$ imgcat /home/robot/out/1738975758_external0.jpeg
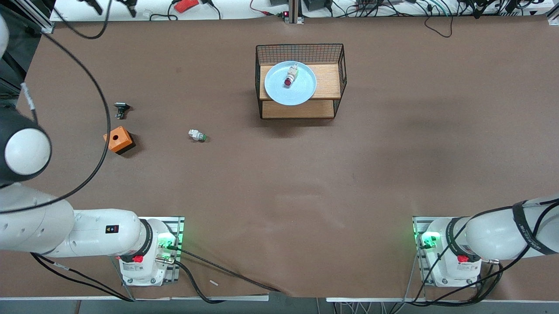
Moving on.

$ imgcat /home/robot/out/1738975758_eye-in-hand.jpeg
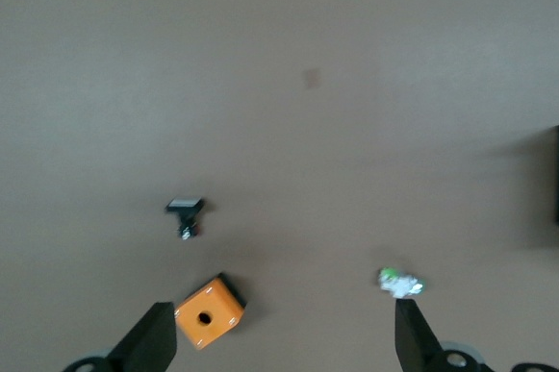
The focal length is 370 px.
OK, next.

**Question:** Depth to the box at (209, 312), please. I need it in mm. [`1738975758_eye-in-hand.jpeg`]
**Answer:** About 555 millimetres.

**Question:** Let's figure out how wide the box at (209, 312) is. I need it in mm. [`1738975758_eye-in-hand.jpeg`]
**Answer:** About 94 millimetres.

